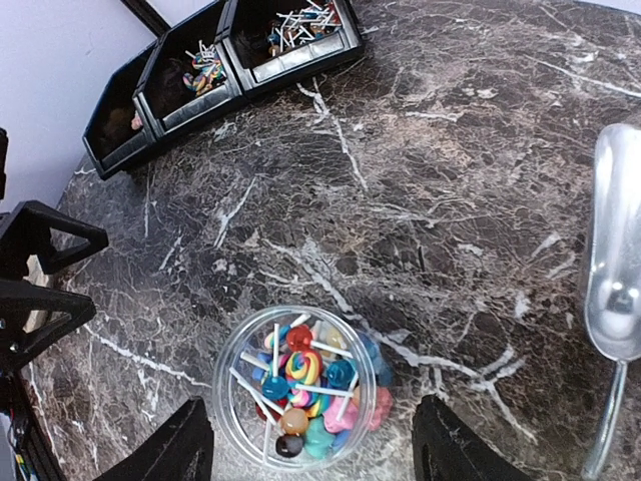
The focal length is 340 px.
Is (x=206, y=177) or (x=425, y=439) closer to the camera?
(x=425, y=439)

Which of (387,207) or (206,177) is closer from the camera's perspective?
(387,207)

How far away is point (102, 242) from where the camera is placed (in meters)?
0.249

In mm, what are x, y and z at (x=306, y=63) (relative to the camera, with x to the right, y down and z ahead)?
(-4, -161, 284)

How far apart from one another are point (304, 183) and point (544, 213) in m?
0.178

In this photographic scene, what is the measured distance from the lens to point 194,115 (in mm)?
331

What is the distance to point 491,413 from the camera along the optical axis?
0.502 feet

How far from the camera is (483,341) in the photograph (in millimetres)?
171

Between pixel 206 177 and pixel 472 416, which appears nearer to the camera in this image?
pixel 472 416

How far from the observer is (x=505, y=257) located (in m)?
0.182

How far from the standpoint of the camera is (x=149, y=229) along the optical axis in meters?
0.344

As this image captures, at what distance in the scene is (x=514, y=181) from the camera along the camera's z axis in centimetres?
19.5

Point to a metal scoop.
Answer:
(616,291)

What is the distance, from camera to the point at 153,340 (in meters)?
0.280

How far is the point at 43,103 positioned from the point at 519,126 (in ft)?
2.472

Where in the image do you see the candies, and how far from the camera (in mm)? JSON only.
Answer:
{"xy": [305, 380], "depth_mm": 164}

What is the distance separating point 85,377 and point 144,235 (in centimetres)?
17.9

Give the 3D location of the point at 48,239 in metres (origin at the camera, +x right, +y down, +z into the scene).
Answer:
(-0.225, -0.001, 0.235)

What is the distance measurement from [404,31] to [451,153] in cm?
16.5
